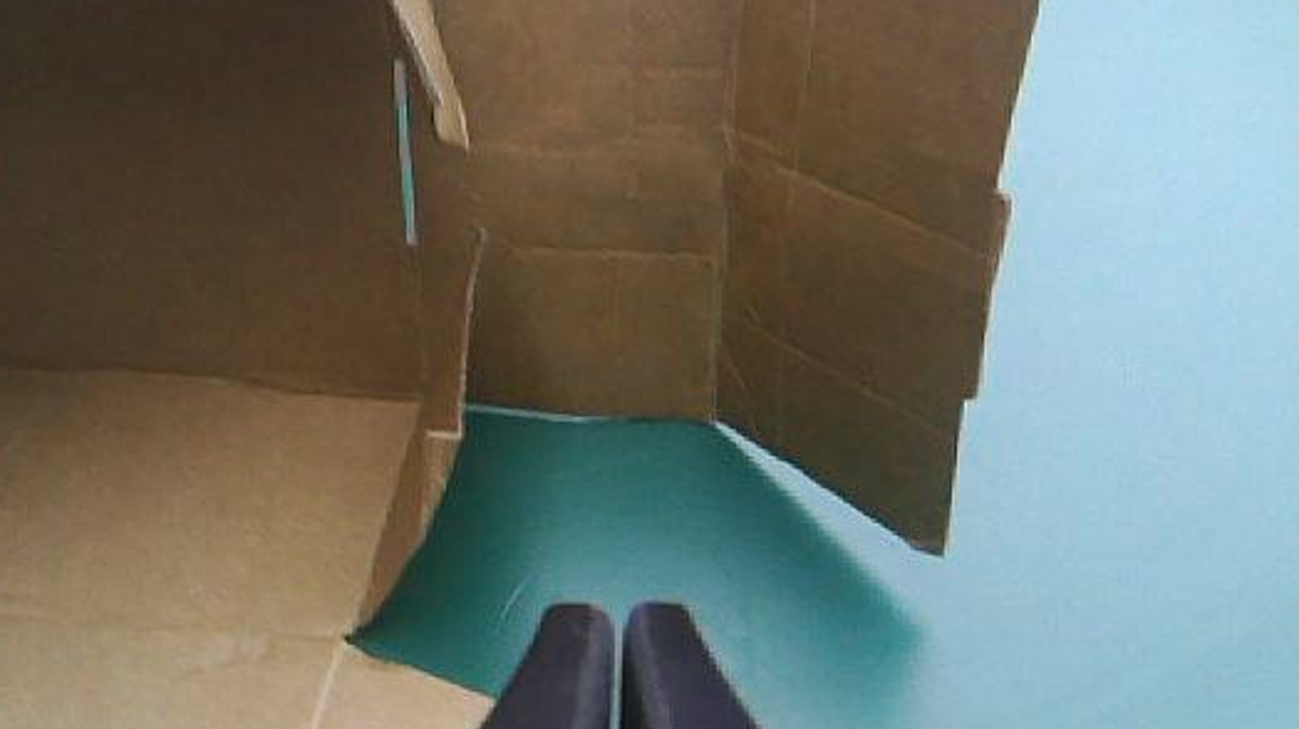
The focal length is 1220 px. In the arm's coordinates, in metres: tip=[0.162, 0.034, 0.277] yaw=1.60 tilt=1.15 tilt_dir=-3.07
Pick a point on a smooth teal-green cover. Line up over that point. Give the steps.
Smooth teal-green cover: pixel (1106, 725)
Going straight down, the gripper lands: below the image
Error right in the image ≈ 0.123 m
Error up in the image ≈ 0.109 m
Image right, in the arm's axes = (cos(yaw), sin(yaw)) = (cos(1.60), sin(1.60)) = (-0.029, 1.000)
Image up, in the arm's axes = (-sin(yaw), cos(yaw)) = (-1.000, -0.029)
Move = error right × image right + error up × image up = 0.123 × (-0.029, 1.000) + 0.109 × (-1.000, -0.029) = (-0.113, 0.120) m
Goal = tip + move = (0.162, 0.034) + (-0.113, 0.120) = (0.049, 0.154) m
Length of the move = √((-0.113)² + 0.120²) = 0.165 m
Lined up before moving (within 0.02 m)? 0.165 ≥ 0.02, so no
